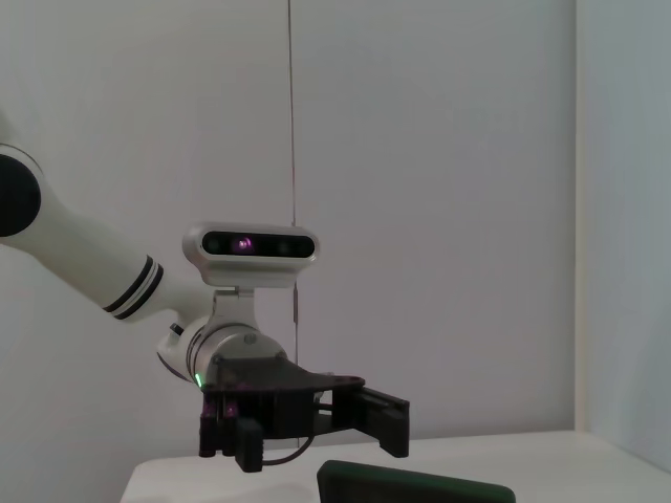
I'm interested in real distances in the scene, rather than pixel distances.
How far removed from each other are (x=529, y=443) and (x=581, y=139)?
361mm

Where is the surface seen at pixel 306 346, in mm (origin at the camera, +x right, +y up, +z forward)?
(-39, -102, 696)

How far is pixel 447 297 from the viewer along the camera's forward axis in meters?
0.73

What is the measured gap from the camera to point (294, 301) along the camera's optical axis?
689 mm

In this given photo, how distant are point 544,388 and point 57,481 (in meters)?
0.55

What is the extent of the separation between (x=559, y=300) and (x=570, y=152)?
0.583 feet

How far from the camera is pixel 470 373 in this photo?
2.426 ft

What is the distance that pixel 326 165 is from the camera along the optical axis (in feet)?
2.26

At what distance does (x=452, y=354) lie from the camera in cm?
73.3

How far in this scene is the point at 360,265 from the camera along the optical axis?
0.70 m

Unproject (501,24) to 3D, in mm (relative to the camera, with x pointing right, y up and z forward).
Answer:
(180, 259, 724)

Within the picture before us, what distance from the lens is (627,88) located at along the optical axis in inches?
27.73

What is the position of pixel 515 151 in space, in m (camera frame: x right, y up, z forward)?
(0.201, 0.118, 0.741)

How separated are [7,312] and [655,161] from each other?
675 millimetres

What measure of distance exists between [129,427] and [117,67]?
0.37m

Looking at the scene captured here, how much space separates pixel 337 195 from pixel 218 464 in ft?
1.01

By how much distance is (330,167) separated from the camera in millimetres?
690

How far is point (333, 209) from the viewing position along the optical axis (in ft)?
2.27
